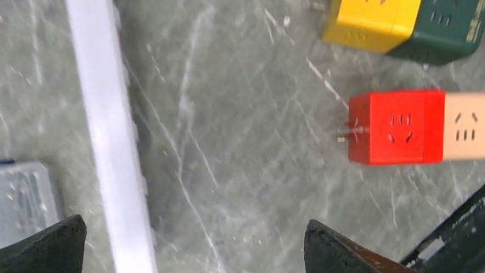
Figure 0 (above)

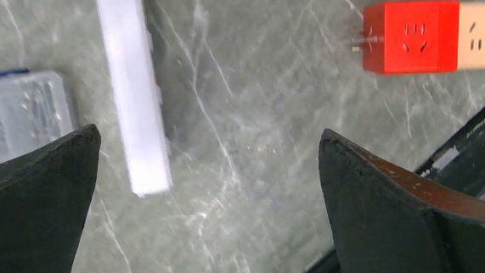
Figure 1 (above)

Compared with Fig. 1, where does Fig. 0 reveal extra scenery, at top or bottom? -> Top.
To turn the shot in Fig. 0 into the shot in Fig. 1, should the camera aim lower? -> Yes.
